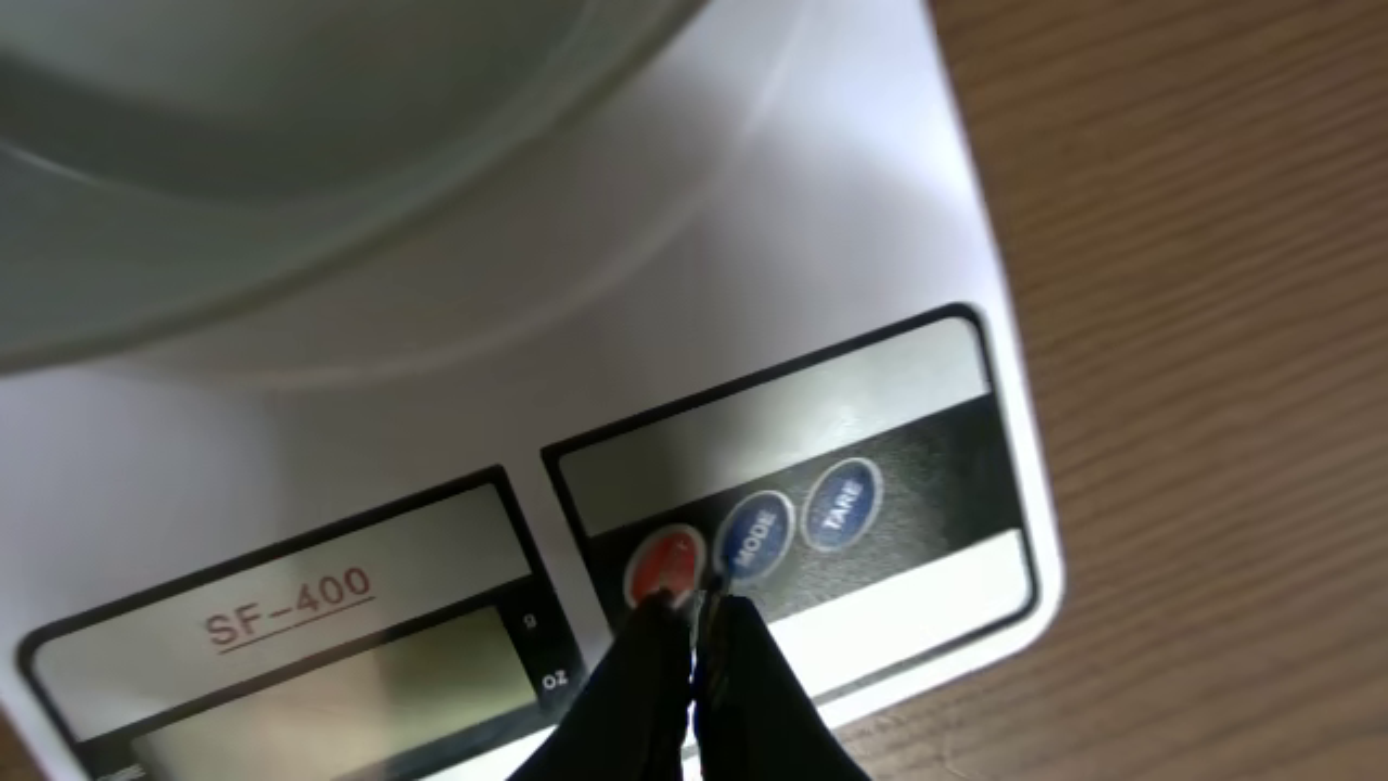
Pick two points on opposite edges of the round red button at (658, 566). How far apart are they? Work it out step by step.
Physical size ≈ 1.1 cm
Opposite edges: (627, 566), (703, 566)
Apparent size = 703 - 627 = 76 px
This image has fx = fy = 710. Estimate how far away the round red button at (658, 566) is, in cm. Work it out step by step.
Distance = focal length · physical size / apparent size = 710 · 1.1 / 76 = 10.3 cm
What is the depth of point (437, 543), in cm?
9.9
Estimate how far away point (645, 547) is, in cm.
10.5
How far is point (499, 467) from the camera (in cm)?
9.9
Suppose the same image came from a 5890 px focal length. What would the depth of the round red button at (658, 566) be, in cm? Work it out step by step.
Distance = focal length · physical size / apparent size = 5890 · 1.1 / 76 = 85.3 cm
